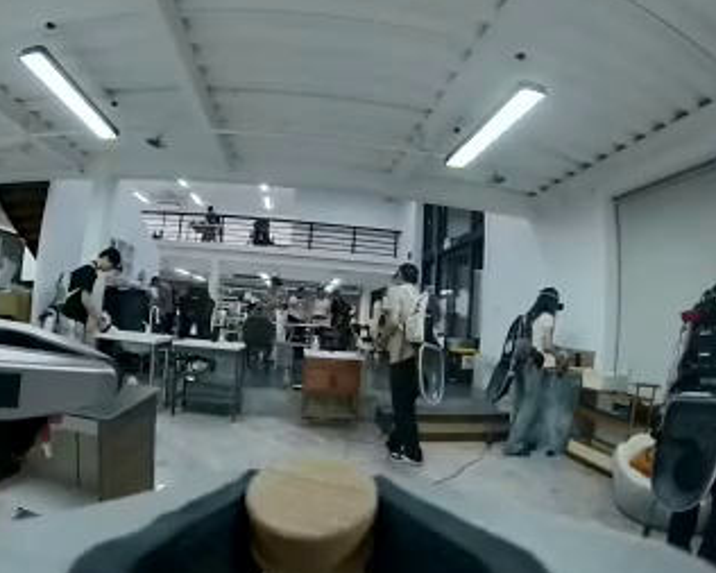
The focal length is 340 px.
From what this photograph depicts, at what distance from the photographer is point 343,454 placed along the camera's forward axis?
2.840 m

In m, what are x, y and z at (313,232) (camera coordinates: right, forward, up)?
(-0.739, 5.750, 0.933)

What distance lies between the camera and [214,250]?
5407 mm

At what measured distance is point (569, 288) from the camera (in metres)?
3.797

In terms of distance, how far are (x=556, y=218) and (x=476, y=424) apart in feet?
8.809

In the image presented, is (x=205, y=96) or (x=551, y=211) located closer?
(x=205, y=96)

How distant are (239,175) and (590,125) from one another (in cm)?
372.9

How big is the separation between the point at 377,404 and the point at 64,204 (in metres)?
5.034

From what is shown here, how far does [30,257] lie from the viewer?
4.027 metres

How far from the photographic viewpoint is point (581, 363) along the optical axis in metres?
3.418

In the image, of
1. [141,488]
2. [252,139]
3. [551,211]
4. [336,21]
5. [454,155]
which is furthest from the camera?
[551,211]

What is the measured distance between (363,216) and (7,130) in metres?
5.277

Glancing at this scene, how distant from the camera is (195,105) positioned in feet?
8.088

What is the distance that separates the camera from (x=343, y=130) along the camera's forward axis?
325.5 centimetres

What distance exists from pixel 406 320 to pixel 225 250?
3.866m

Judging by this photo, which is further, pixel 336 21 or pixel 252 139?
pixel 252 139

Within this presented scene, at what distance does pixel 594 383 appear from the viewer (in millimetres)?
2957

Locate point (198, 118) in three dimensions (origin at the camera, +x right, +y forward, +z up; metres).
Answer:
(-1.380, 2.680, 1.522)

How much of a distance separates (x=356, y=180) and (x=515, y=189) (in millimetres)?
2098

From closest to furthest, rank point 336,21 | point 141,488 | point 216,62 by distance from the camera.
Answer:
1. point 141,488
2. point 336,21
3. point 216,62

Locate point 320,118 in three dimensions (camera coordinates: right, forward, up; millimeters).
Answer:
(-323, 3064, 1593)

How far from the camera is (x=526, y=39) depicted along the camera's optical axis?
191.2 cm

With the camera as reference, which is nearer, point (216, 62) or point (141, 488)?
point (141, 488)
